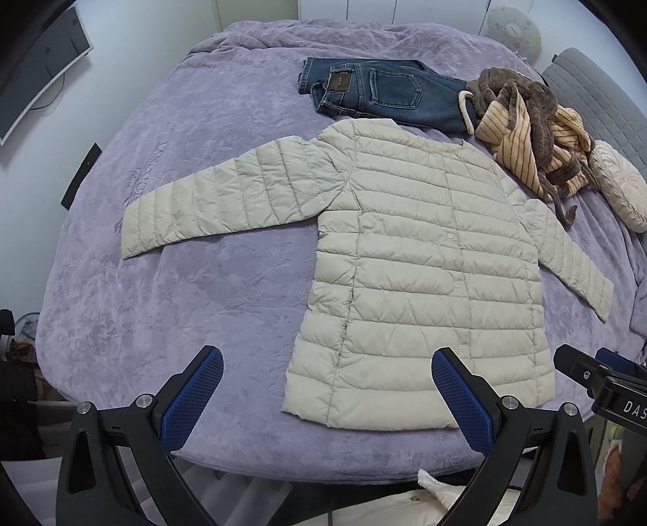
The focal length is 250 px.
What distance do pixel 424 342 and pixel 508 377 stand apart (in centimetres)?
15.7

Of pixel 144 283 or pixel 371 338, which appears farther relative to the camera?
pixel 144 283

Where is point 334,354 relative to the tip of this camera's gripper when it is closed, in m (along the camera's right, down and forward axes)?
(0.011, 0.059, 0.160)

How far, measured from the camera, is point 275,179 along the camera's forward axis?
38.3 centimetres

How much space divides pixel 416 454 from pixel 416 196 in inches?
15.43

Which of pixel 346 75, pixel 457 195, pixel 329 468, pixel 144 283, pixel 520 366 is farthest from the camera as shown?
pixel 346 75

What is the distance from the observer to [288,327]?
0.327 meters

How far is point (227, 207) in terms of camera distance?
1.232 ft

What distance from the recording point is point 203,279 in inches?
13.56

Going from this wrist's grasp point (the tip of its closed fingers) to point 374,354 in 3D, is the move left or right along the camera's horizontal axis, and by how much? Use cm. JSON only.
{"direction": "right", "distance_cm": 5.9}

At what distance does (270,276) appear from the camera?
352mm

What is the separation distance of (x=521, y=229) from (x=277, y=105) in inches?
23.74

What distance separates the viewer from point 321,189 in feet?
1.246

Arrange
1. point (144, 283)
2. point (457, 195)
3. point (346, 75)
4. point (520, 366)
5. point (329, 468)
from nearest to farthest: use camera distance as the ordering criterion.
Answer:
point (329, 468) → point (520, 366) → point (144, 283) → point (457, 195) → point (346, 75)

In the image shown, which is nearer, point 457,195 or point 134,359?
point 134,359

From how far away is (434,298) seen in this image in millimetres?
312

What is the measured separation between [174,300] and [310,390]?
243 millimetres

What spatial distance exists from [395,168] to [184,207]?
374 mm

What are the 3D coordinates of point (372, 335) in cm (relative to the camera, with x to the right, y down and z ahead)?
(5.7, 7.3, 29.6)

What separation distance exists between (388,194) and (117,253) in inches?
20.27

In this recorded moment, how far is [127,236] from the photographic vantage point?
35.4 centimetres

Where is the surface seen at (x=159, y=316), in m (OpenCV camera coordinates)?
(-0.260, 0.063, 0.323)

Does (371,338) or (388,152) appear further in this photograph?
(388,152)

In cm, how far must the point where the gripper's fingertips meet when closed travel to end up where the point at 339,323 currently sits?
17.5

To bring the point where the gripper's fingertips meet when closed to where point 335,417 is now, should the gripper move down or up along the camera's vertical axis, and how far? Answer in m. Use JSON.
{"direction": "down", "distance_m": 0.128}

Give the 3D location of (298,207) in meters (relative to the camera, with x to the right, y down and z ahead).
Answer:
(-0.043, -0.106, 0.376)

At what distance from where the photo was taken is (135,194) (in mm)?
397
